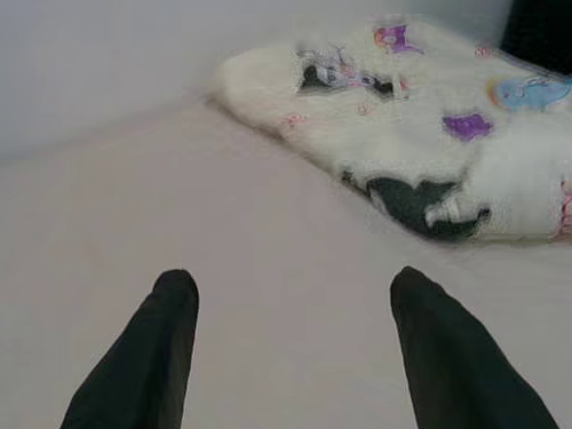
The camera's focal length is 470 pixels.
the spot at (551, 319) distance to camera ... 0.527 meters.
the spot at (196, 63) camera distance ... 0.900 meters.
measured depth of the spot at (303, 280) ... 0.565 meters.
lens-to-spot at (315, 261) distance ... 0.592 meters.
the spot at (459, 183) observed depth ... 0.620 meters.
distance from camera to the spot at (537, 288) ... 0.562 meters.
the spot at (285, 405) distance to camera ... 0.443 meters.
the spot at (303, 280) distance from the spot at (537, 288) ... 0.272 meters.
